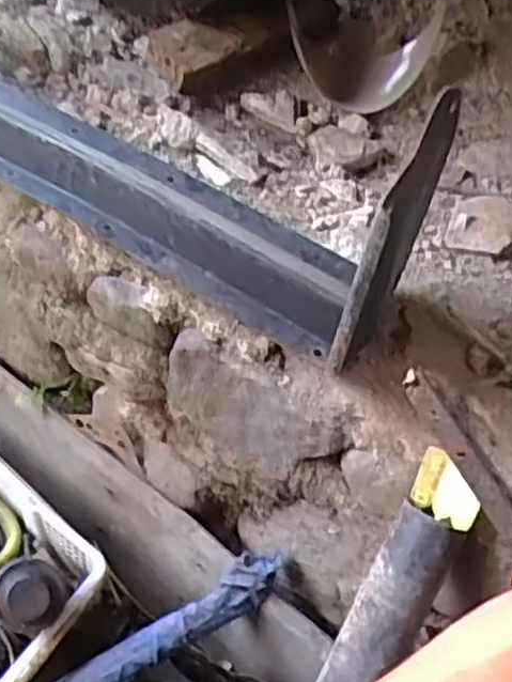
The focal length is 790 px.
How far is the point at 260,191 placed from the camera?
114.3 centimetres

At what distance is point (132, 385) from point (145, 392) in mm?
21

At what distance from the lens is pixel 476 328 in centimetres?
98.9

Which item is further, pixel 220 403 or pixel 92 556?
pixel 92 556

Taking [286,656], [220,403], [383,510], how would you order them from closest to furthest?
[383,510]
[220,403]
[286,656]

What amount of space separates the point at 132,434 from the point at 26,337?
21.1 centimetres

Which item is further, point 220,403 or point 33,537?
point 33,537

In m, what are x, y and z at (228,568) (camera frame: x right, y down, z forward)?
(-0.038, 0.313, 1.066)

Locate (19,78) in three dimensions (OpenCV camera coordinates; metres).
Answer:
(-0.376, -0.414, 1.278)

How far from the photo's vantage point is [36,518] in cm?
114.6

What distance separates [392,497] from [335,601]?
0.227 m

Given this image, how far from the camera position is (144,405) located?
1.100 metres

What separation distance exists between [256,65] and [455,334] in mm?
599

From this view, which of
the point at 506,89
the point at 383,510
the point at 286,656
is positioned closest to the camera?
the point at 383,510

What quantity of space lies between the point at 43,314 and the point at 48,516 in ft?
0.961

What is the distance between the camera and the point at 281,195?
1.141 meters

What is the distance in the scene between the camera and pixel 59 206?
1.067 meters

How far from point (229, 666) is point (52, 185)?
779mm

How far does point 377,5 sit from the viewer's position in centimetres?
147.5

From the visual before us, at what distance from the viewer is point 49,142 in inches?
41.49

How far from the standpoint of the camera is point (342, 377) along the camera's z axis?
924 millimetres

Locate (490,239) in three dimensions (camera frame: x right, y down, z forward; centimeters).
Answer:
(31.1, -13.2, 108.9)
